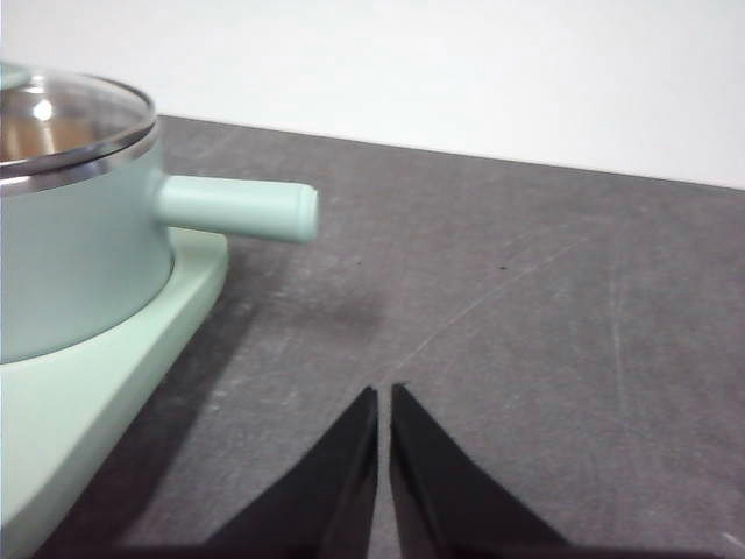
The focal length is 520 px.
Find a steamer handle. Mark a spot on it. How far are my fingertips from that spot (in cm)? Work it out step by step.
Where the fingertips would meet: at (386, 404), depth ≈ 12.3 cm
Steamer handle: at (239, 210), depth ≈ 26.3 cm
Ahead = object depth - fingertip depth = 26.3 - 12.3 = 14.0 cm
Right of the fingertips ≈ -7.2 cm
Down from the fingertips ≈ -6.4 cm
Straight-line distance = √(ahead² + right² + down²) = √(14.0² + (-7.2)² + (-6.4)²) = 17.0 cm
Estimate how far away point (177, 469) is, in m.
0.264
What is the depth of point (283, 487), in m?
0.080
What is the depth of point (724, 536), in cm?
26.0
